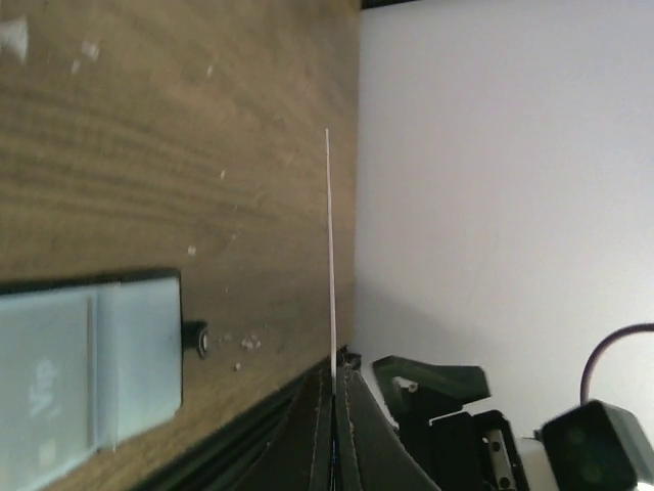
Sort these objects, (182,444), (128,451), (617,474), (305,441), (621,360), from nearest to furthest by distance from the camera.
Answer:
(305,441) < (617,474) < (128,451) < (182,444) < (621,360)

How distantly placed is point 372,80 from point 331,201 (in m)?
0.34

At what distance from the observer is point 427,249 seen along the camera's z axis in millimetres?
772

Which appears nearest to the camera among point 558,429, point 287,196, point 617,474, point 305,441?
point 305,441

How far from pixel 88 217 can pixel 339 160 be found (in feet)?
1.59

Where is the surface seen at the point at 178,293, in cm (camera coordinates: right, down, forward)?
(-10.8, 3.1, 28.3)

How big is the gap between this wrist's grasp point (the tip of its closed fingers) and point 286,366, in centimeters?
41.0

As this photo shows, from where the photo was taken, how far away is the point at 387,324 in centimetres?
79.0

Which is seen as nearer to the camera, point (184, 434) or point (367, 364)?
point (184, 434)

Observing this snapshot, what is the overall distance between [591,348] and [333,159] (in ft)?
1.76

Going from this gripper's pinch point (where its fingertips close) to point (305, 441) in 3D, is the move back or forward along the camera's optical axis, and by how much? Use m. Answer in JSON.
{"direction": "back", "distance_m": 0.034}

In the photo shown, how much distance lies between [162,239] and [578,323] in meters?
0.69

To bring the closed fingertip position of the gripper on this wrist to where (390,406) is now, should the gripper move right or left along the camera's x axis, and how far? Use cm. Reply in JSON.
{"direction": "right", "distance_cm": 3.6}

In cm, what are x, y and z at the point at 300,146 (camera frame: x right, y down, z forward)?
(-3.9, -13.1, 51.4)

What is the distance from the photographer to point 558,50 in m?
0.71

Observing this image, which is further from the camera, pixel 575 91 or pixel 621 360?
pixel 575 91

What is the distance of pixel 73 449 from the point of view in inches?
8.28

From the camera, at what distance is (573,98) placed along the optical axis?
70.2 centimetres

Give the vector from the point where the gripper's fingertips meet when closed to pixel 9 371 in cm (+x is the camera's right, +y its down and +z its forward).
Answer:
(-14.6, 2.1, 8.5)

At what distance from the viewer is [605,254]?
672 mm

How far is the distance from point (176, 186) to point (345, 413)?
0.882 feet

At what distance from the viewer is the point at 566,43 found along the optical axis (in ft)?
2.33

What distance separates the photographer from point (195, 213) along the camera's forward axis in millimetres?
320

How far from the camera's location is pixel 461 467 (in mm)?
232

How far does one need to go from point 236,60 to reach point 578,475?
1.298ft

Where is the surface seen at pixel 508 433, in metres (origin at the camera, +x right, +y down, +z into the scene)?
(0.104, 0.107, 0.232)

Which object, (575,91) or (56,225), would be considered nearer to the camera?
(56,225)
